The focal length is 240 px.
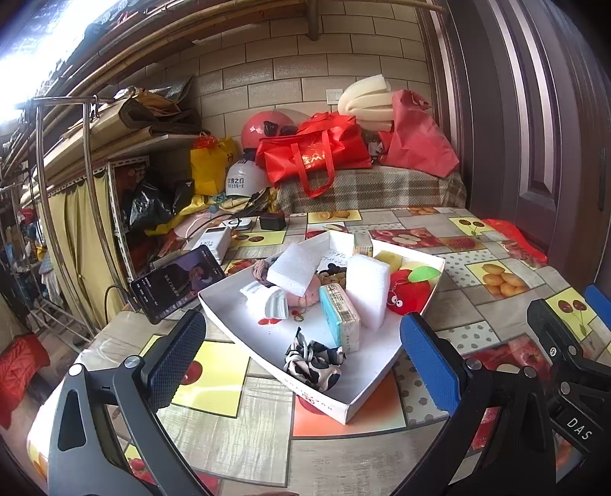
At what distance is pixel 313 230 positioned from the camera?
0.623 metres

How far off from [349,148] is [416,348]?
78.8 cm

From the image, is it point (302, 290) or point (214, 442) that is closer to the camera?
point (214, 442)

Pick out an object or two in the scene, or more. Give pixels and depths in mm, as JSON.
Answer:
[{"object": "tissue pack", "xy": [339, 316], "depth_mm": 227}, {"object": "pink plush", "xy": [307, 295], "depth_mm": 302}, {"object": "black-and-white scrunchie", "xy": [312, 360], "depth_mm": 197}, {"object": "phone", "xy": [177, 282], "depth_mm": 335}, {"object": "red plush apple", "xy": [410, 292], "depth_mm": 266}, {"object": "white tray", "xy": [244, 324], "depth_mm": 298}]

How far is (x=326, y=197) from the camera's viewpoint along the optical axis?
33.19 inches

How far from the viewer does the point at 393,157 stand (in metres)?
0.790

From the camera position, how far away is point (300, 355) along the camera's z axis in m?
0.203

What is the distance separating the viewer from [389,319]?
0.926 ft

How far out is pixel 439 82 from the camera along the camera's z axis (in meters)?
0.720

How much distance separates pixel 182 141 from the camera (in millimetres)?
872

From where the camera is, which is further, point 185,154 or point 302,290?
point 185,154

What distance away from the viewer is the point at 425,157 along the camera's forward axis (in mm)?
704

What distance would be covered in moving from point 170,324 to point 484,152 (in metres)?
1.103

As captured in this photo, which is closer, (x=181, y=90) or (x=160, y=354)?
(x=160, y=354)

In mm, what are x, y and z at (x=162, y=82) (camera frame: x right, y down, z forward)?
(-832, -997, 940)

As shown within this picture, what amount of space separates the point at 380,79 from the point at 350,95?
0.140 metres

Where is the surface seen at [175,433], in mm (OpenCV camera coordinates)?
(-120, 174, 147)

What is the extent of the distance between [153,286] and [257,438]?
0.863 ft
